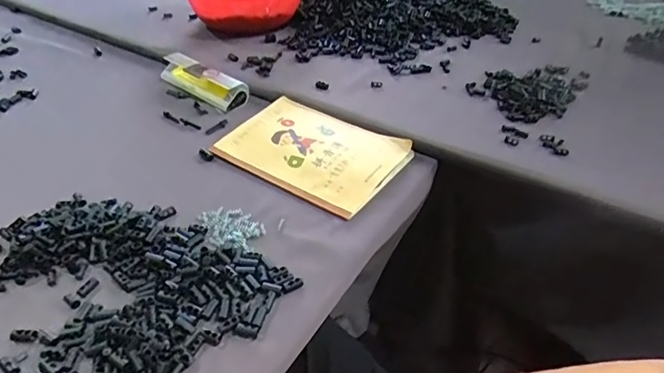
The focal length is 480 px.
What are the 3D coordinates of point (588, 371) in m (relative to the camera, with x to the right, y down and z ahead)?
(0.176, 0.127, 0.327)

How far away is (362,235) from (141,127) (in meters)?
0.364

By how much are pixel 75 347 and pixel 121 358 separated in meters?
0.049

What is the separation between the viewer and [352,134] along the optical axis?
23.50 inches

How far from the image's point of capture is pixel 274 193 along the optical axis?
53.9cm

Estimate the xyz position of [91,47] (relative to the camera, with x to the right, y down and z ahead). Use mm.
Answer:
(-424, -246, 841)

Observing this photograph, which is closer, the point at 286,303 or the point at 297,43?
the point at 286,303

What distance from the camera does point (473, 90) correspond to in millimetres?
697

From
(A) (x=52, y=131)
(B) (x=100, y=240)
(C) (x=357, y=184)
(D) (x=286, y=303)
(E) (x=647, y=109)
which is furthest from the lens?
(E) (x=647, y=109)

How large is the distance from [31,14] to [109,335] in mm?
894

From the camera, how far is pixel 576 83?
70.3cm

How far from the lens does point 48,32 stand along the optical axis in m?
0.888

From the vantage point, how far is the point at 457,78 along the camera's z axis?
717 mm

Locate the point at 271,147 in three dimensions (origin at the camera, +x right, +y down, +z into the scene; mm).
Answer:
(-75, -48, 588)

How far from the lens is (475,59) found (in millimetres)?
836

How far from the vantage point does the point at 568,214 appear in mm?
508

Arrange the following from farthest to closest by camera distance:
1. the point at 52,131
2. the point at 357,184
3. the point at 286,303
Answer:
the point at 52,131 > the point at 357,184 > the point at 286,303

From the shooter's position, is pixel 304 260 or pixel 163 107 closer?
pixel 304 260

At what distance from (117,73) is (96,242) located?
407mm

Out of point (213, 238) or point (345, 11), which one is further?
point (345, 11)

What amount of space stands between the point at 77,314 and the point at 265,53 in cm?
51.1

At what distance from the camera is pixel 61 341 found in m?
0.384

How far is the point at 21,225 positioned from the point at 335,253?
318mm
